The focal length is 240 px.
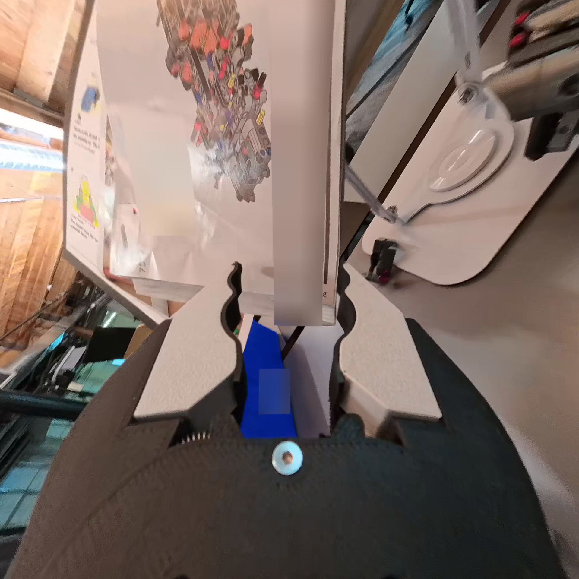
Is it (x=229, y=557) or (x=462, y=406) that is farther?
(x=462, y=406)

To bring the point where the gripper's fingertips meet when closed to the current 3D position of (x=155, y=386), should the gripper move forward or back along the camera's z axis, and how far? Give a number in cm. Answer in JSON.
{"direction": "back", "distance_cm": 8.4}

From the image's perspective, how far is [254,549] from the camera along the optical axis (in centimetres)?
3.8

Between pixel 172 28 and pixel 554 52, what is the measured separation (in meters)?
0.204

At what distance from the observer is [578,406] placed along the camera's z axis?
124mm

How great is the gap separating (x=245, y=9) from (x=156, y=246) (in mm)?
156

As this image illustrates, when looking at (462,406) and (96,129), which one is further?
(96,129)

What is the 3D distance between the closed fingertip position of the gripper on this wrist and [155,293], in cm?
13.7

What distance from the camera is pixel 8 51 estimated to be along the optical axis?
2.715 m

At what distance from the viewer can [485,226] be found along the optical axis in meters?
0.197

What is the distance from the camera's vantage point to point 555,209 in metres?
0.166

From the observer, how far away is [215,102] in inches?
5.65

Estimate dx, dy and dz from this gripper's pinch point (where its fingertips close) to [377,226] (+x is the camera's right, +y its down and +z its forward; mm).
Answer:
(114, -66, 165)

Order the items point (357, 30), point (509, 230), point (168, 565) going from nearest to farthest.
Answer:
point (168, 565) < point (357, 30) < point (509, 230)

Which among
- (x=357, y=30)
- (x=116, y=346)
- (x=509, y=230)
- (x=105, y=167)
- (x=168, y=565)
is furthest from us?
(x=116, y=346)

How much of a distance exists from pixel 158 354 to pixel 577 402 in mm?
200

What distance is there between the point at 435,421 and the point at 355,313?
4.2 cm

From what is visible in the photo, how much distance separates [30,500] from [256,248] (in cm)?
797.1

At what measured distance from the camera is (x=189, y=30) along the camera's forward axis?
0.142 meters

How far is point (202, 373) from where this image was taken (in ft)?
0.233

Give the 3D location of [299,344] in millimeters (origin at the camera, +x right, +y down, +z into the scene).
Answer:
(16, 83, 369)

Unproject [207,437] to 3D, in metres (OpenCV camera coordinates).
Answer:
(-0.022, 0.040, 0.067)

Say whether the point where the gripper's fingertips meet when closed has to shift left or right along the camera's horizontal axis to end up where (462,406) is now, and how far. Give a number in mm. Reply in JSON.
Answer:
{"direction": "right", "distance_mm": 44}

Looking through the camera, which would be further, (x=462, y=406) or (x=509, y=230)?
(x=509, y=230)

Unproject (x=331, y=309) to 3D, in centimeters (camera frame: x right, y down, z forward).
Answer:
(2.4, 1.1, 13.9)

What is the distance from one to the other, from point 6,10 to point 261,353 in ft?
15.364

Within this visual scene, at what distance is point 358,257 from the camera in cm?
33.3
